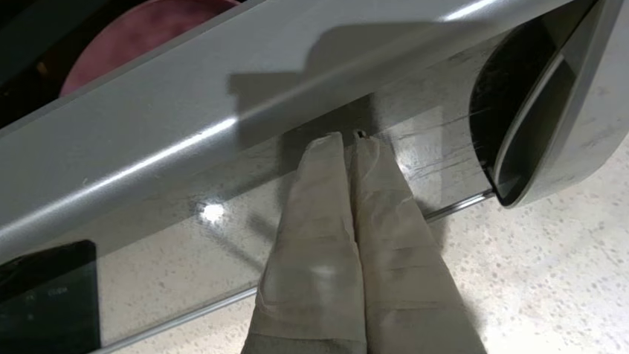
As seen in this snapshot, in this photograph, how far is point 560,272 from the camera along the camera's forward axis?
0.334 m

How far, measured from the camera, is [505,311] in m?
0.335

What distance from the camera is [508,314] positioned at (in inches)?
13.15

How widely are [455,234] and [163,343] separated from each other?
0.245 metres

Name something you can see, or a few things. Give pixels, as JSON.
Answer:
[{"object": "silver handle strip", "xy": [340, 42]}]

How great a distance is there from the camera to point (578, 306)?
0.326 m

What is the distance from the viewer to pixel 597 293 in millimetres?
326

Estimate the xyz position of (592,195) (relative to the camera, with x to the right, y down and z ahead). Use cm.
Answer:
(19.6, 1.3, 34.1)

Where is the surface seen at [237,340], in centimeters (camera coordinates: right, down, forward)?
(-6.1, 12.7, 36.9)

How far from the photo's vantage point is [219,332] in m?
0.374

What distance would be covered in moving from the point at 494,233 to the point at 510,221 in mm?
15

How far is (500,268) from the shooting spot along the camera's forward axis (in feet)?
1.124

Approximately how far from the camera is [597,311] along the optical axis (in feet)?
1.060
